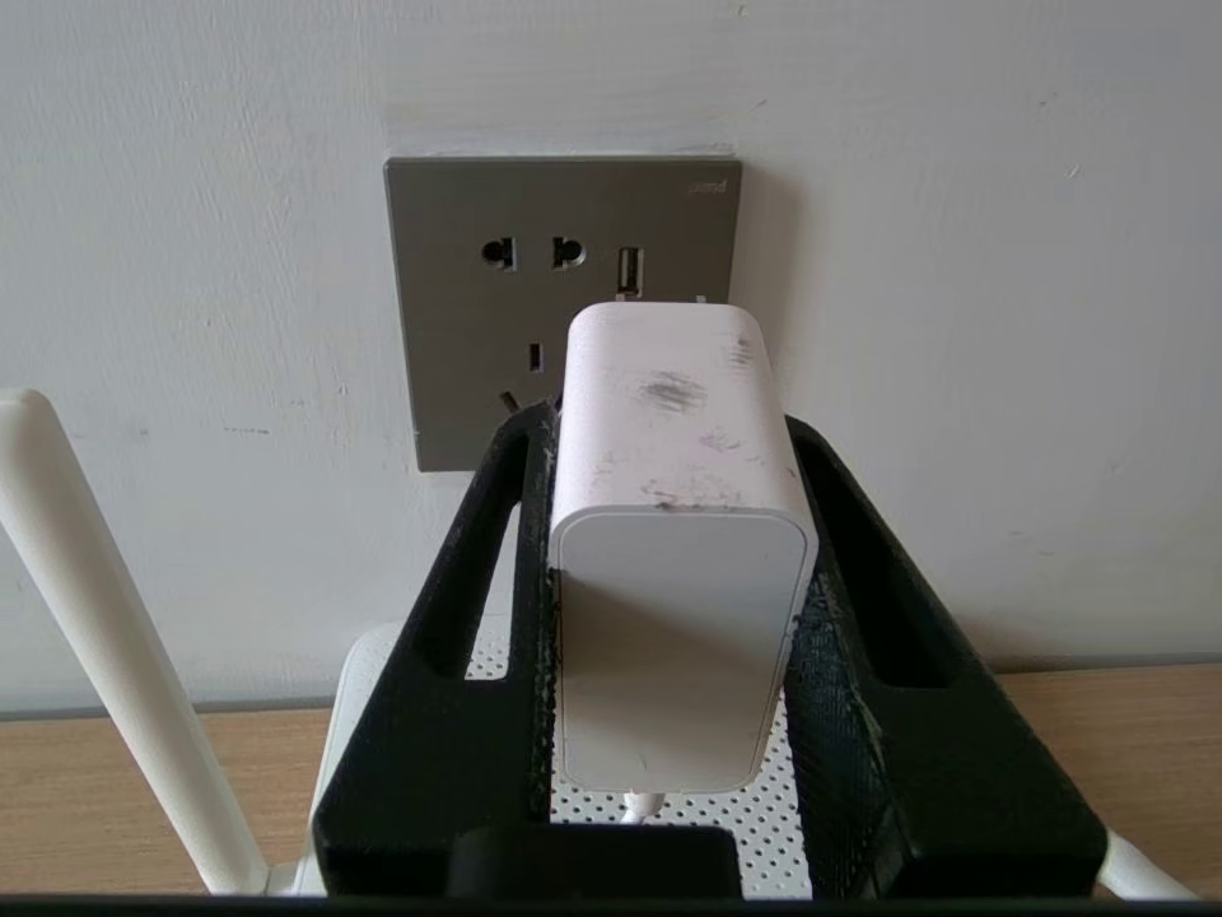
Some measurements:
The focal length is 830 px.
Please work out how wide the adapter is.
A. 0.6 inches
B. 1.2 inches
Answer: B
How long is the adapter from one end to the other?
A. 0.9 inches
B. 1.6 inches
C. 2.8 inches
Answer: C
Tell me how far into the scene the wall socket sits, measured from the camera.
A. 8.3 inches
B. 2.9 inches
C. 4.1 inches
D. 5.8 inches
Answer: A
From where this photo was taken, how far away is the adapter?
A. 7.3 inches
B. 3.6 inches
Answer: B
